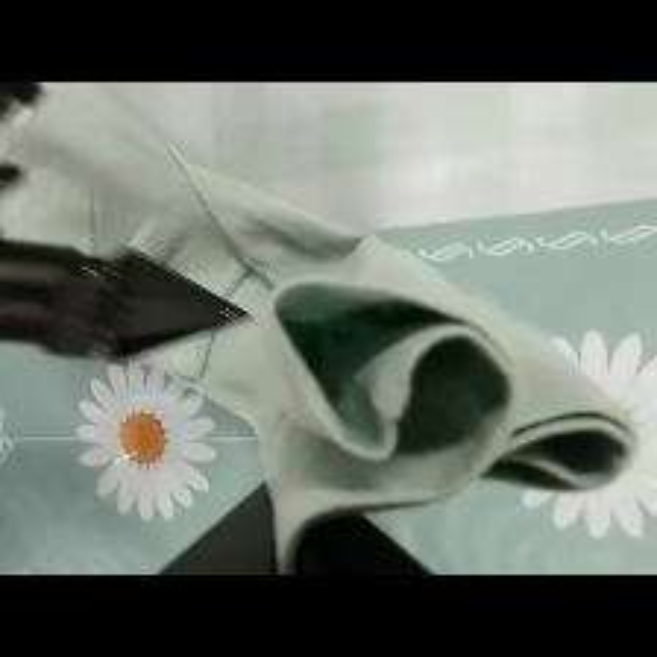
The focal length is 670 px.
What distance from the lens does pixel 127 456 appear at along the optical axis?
1.720 feet

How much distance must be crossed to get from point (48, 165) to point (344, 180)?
0.722 feet

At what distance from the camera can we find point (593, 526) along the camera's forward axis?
421mm

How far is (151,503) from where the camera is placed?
0.52m

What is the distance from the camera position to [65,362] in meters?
0.54

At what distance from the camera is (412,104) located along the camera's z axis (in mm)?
433

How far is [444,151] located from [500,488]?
22.1cm

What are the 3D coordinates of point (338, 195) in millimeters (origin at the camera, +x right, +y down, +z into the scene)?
(36, -115, 455)

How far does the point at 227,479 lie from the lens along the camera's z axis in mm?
498

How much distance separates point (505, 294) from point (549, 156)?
8.7 centimetres

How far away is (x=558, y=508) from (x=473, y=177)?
0.713 feet

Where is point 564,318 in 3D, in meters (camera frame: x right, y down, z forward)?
(0.173, -0.029, 0.417)

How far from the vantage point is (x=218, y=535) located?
149 mm

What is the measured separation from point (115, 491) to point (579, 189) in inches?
15.48

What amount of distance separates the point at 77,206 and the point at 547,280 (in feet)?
1.08

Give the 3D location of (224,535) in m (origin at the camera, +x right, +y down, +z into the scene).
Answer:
(-0.014, 0.038, 0.149)

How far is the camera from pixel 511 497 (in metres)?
0.44

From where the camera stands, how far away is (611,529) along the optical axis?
0.42m
